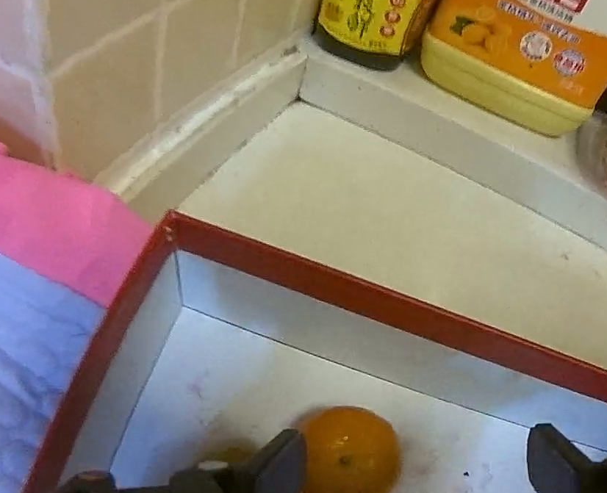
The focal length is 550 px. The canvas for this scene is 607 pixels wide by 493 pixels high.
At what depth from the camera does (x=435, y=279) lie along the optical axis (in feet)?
1.144

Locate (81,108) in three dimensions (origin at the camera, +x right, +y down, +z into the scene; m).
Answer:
(-0.106, -0.065, 0.238)

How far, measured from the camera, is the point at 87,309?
9.02 inches

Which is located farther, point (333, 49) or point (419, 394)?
point (333, 49)

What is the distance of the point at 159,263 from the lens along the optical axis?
0.662 feet

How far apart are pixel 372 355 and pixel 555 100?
0.269m

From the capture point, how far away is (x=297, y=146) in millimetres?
411

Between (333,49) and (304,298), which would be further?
(333,49)

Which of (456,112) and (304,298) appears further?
(456,112)

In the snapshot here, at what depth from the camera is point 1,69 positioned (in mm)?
212

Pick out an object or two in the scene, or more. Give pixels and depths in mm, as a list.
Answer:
- orange (352, 459): 190 mm

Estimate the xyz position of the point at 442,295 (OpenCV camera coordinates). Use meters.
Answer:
(0.088, 0.031, 0.341)

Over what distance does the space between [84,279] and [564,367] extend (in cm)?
20.3

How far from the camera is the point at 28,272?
0.734 feet

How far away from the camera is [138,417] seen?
0.710 feet

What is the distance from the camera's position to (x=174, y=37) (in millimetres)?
275

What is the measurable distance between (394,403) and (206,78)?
0.732 feet

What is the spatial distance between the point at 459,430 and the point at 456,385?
24 mm
